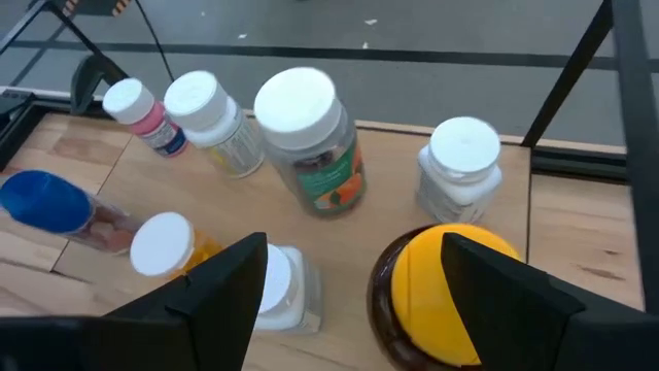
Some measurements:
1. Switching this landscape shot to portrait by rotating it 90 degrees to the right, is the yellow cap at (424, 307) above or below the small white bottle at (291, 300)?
below
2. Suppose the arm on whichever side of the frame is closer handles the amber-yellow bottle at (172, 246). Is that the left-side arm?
yes
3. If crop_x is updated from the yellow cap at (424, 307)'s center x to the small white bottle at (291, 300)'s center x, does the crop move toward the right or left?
left
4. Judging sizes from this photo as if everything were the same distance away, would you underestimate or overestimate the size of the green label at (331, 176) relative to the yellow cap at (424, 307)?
underestimate
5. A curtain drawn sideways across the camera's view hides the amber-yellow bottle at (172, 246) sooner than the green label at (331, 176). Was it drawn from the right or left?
left
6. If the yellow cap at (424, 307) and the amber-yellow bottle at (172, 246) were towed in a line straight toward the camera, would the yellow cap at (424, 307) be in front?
yes
